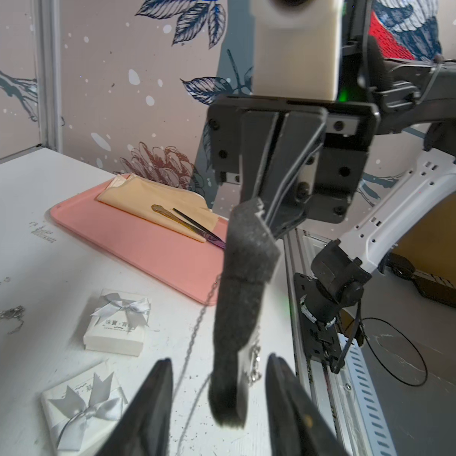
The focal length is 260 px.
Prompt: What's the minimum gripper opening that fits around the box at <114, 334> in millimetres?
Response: 72 mm

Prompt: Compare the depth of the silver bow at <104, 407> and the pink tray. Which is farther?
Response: The pink tray

